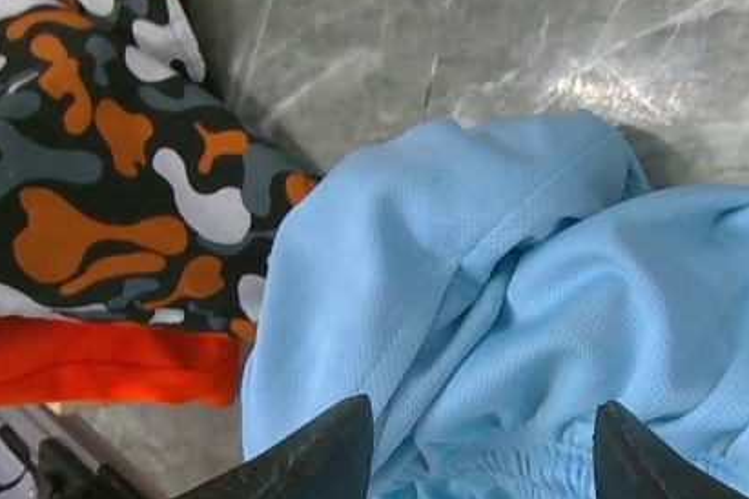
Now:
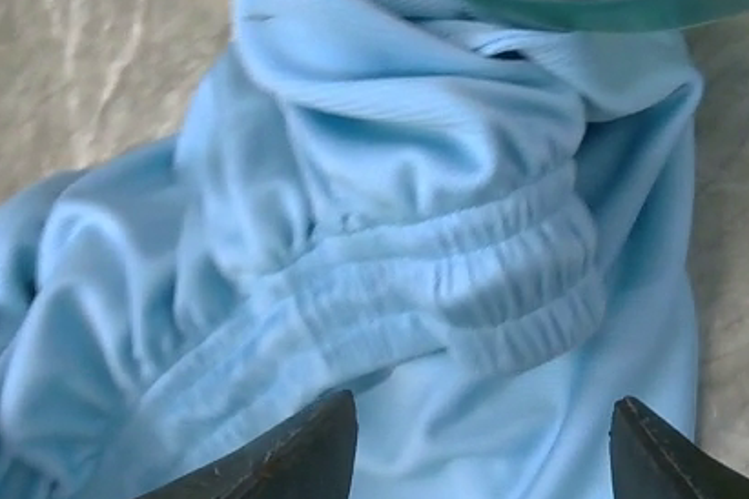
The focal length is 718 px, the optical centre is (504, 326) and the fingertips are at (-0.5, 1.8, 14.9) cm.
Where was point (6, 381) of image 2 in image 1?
[450, 388]
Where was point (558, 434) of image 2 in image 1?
out of view
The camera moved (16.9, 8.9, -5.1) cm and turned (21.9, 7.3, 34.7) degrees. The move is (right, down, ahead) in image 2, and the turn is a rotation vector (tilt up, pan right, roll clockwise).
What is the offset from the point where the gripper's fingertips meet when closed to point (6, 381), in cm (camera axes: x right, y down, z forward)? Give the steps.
Match in image 1: (450, 388)
Lens distortion: small
Corrected for the turn = (450, 388) rotated by (-21.9, -7.3, -34.7) degrees = (490, 728)
Disparity in x = 490 - 6 = 484 px
Pixels from centre = 490 - 504 = -14 px
Depth = (focal length · move right - pixels from centre · move ahead) / disparity = (718 · 16.9 - (-14) · (-5.1)) / 484 = (12134.2 - 71.4) / 484 = 12062.8 / 484 = 24.9 cm
Right of the camera ≈ -17.6 cm
Down from the camera ≈ 1.9 cm
Offset = (right, down, depth) - fingertips = (-17.6, 1.9, 24.9) - (-0.5, 1.8, 14.9) = (-17.1, 0.1, 10.0) cm
Between the fingers? no
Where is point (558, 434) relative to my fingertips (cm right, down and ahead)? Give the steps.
Match in image 1: out of view, so can't triangulate
Depth by eye ≈ 21.5 cm
Right of the camera = (x - centre x) · depth / focal length = (558 - 504) · 21.5 / 718 = 1.6 cm
Down from the camera = (y - centre y) · depth / focal length = (434 - 326) · 21.5 / 718 = 3.2 cm
Offset = (right, down, depth) - fingertips = (1.6, 3.2, 21.5) - (-0.5, 1.8, 14.9) = (2.1, 1.4, 6.6) cm
Between the fingers? no
